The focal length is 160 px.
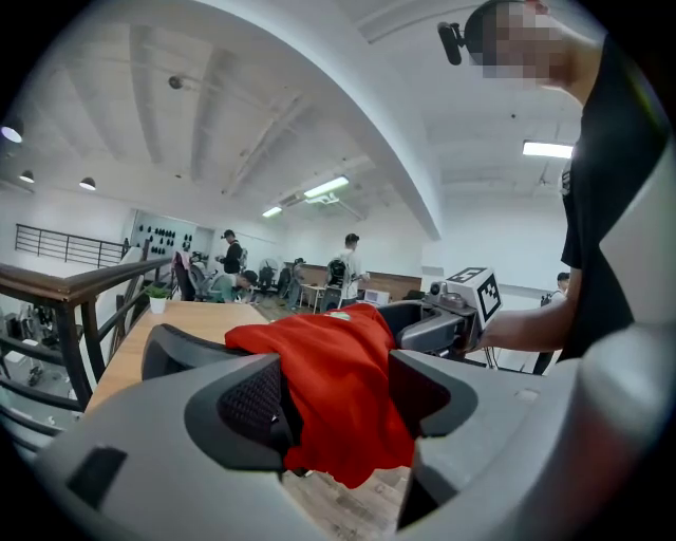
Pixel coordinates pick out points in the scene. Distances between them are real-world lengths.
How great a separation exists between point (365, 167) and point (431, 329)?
3318mm

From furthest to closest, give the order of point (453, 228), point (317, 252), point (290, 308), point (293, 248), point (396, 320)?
point (293, 248), point (317, 252), point (290, 308), point (453, 228), point (396, 320)

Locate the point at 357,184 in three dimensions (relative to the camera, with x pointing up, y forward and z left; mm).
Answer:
(1739, 2903, -382)

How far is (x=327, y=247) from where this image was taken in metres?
4.71

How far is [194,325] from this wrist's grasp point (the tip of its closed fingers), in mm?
1069

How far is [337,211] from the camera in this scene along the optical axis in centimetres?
458.6

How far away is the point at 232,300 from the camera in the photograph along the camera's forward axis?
1856mm

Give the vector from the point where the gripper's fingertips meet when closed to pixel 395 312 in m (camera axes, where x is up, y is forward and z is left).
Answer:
(-0.010, 0.133, -0.084)

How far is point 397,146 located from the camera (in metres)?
1.07

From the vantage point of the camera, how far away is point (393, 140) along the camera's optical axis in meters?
1.02

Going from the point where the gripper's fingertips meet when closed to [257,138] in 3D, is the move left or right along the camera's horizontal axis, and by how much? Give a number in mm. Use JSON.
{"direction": "left", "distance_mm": 1519}

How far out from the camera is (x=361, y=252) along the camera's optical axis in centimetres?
396.1

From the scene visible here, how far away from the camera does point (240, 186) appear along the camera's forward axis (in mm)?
4251

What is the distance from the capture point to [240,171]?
3.24 metres

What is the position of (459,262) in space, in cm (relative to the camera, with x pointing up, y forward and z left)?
(18.0, 248.0, -219.9)

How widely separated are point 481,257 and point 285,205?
15.340 feet

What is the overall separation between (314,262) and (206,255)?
454.1 centimetres

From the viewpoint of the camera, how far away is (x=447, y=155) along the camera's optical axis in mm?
1946

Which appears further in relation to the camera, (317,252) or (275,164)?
(317,252)

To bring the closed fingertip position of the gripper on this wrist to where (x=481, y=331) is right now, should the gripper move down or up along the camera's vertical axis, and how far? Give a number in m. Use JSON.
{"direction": "down", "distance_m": 0.027}

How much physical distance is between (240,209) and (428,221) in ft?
19.65

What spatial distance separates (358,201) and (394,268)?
1975 mm

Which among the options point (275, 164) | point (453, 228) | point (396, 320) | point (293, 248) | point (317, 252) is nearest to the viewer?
point (396, 320)

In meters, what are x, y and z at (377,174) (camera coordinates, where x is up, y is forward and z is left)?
(1.952, 2.855, -0.787)

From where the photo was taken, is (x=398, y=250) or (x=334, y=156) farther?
(x=398, y=250)

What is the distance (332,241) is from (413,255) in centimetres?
234.8

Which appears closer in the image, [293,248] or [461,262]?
[461,262]
